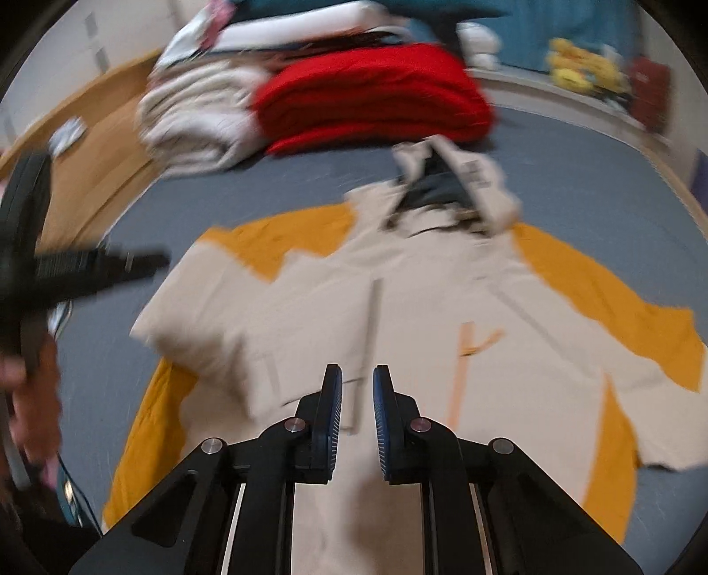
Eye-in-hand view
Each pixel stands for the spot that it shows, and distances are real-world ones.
Q1. What's the length of the vector from the spot at pixel (532, 262) to the spot at pixel (445, 189)?
A1. roughly 15.9 centimetres

Q2. Farther one, the spot at pixel (429, 291) or the spot at pixel (416, 126)?
A2. the spot at pixel (416, 126)

Q3. Tell which is farther away: the spot at pixel (421, 102) or the spot at pixel (408, 481).
A3. the spot at pixel (421, 102)

Q4. how far between the spot at pixel (421, 102) and the spot at pixel (167, 115)
A4. roughly 81.3 centimetres

Q5. Judging from the image, how far is the spot at pixel (429, 291) from the spot at pixel (408, 481)?
A5. roughly 23.0 centimetres

